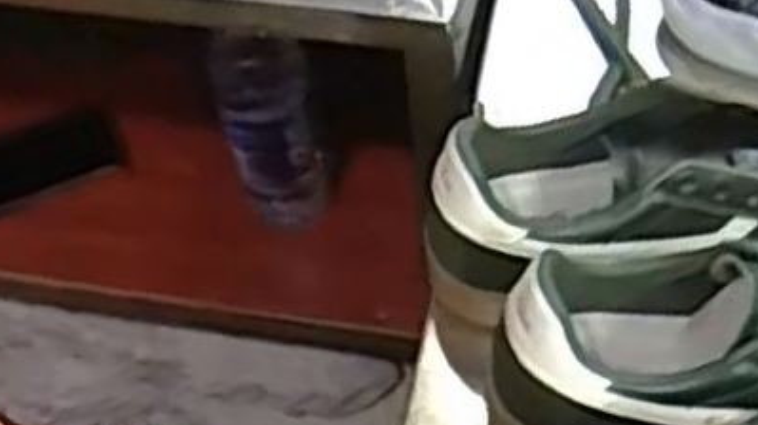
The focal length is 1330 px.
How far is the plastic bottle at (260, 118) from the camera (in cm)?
94.8
